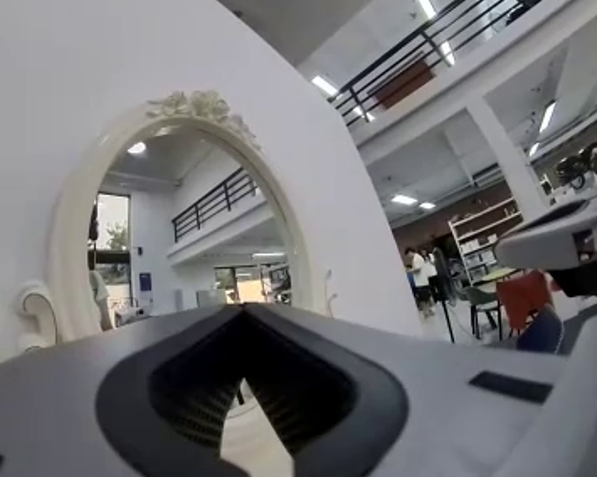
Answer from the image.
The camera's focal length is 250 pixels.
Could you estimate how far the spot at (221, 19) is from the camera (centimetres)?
Estimated at 81.3 cm.

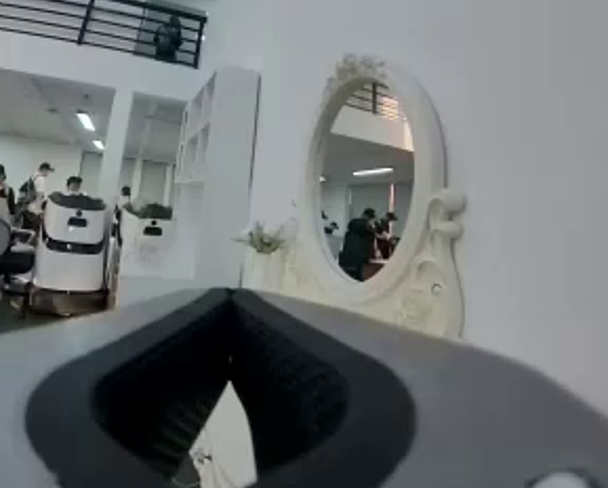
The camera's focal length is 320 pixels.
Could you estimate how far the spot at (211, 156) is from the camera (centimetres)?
Estimated at 151.6 cm.

